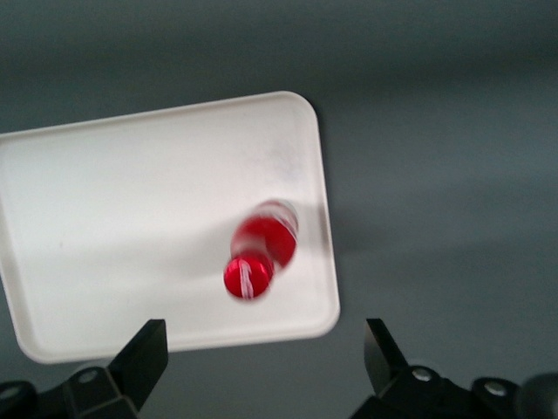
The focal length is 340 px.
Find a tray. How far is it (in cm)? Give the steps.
Pixel: (130, 201)
Opposite edges: (149, 112), (177, 350)
Span in the image = sqrt((177 - 149)^2 + (350 - 112)^2) = 240 px
Real span ≈ 27.0 cm
Depth = focal length * real span / span in the image = 340 * 27.0 / 240 = 38.2 cm
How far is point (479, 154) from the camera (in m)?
0.350
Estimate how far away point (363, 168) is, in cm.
35.6
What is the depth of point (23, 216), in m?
0.376
